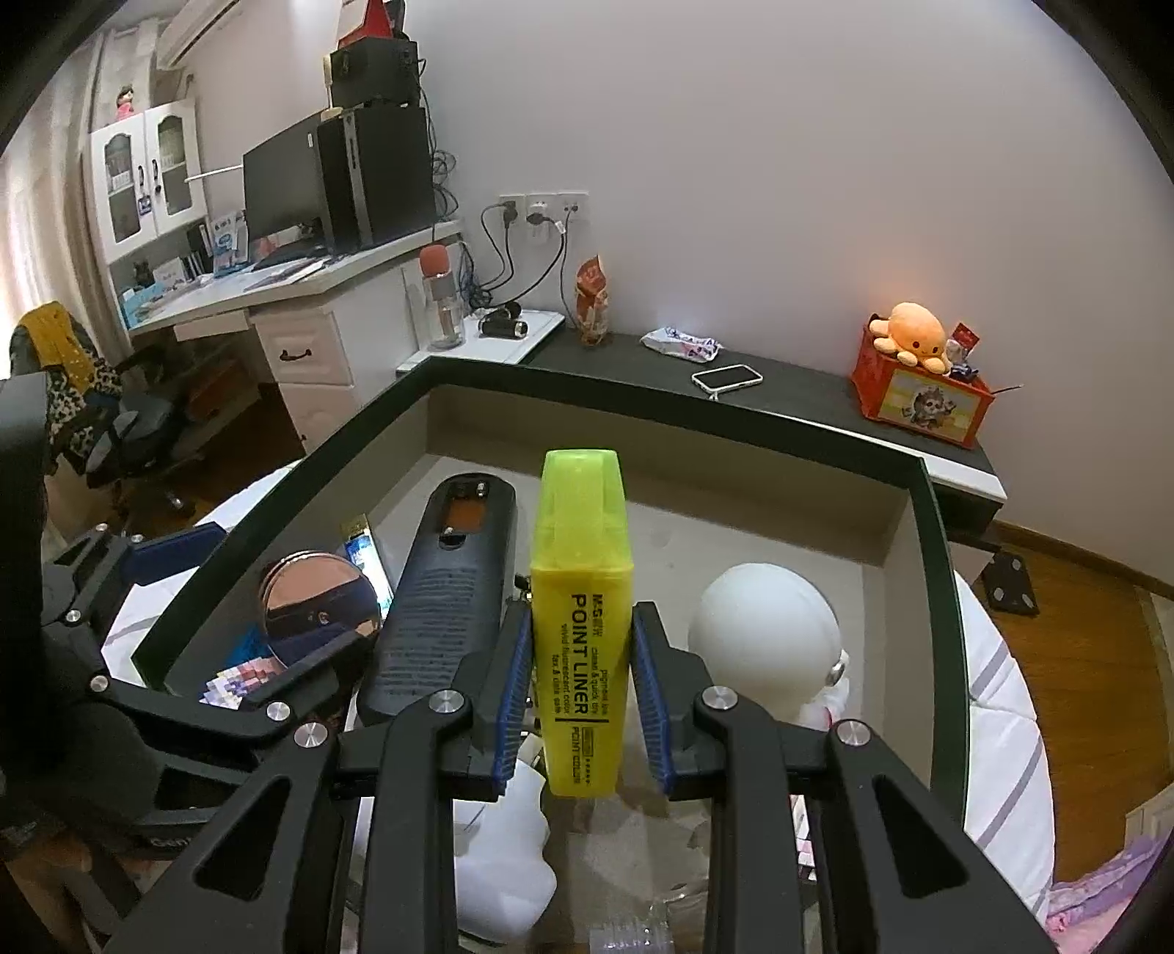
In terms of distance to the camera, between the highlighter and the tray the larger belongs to the tray.
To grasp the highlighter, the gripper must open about 2 cm.
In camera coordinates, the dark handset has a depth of 16 cm.
